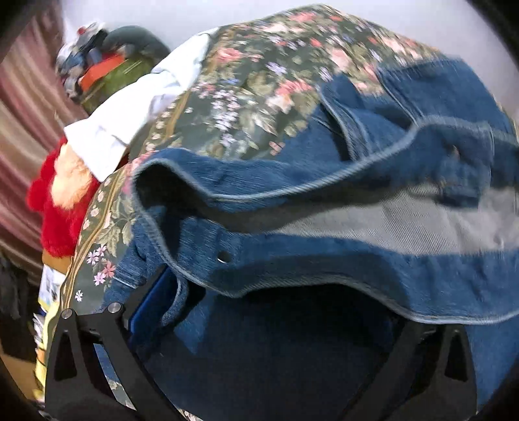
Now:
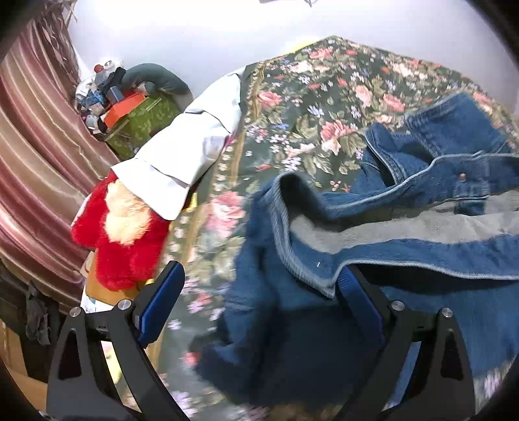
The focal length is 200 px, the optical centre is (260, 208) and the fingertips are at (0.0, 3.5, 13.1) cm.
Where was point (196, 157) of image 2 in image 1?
[140, 116]
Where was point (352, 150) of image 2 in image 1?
[308, 109]
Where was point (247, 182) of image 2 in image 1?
[171, 140]
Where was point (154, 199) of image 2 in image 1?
[94, 160]
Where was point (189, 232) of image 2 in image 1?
[108, 195]
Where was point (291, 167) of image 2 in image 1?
[224, 123]
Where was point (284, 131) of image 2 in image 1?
[232, 87]
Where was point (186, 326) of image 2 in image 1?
[92, 300]
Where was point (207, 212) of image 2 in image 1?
[126, 174]
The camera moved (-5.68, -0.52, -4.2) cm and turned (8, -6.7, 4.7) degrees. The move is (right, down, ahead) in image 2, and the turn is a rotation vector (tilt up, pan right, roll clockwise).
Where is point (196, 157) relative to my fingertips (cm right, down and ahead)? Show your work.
Match in image 1: (140, 116)
Lens distortion: too large to triangulate
Depth ~ 33.8 cm
Right of the camera ~ -11.6 cm
Down from the camera ~ -9.2 cm
Offset = (right, down, depth) - fingertips = (-11.6, -9.2, 33.8) - (0.0, 3.5, 13.1) = (-11.6, -12.7, 20.7) cm
Is that point where the fingertips would close? no
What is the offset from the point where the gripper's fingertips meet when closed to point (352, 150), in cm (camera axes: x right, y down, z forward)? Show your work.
Match in image 1: (308, 109)
Lens distortion: too large to triangulate
Depth ~ 23.1 cm
Right of the camera ~ 11.8 cm
Down from the camera ~ -7.5 cm
Offset = (right, down, depth) - fingertips = (11.8, -7.5, 23.1) - (0.0, 3.5, 13.1) = (11.8, -11.0, 10.0) cm
Is that point where the fingertips would close? no
